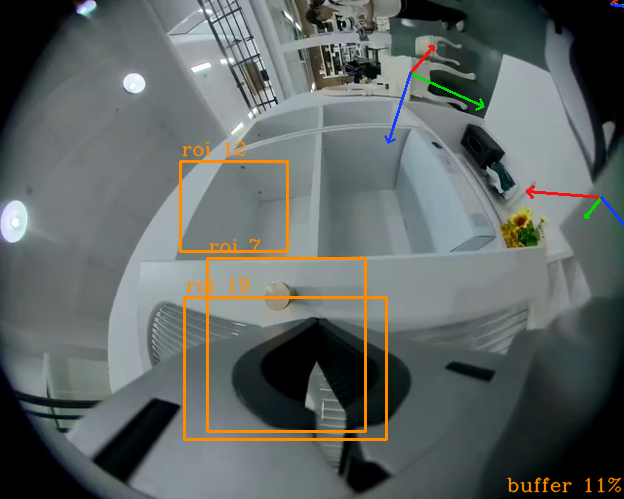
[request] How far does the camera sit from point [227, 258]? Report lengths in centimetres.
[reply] 42.3 centimetres
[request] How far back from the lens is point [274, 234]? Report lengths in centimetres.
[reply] 52.9 centimetres
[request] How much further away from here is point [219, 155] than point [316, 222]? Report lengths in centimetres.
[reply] 83.8 centimetres
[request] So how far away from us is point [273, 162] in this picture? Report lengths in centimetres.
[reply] 43.7 centimetres
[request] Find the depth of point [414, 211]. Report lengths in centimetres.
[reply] 36.5 centimetres
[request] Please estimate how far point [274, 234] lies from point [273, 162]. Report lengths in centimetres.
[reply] 25.2 centimetres
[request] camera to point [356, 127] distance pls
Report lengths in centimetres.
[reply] 33.0 centimetres
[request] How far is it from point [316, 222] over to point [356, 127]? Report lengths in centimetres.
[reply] 33.5 centimetres
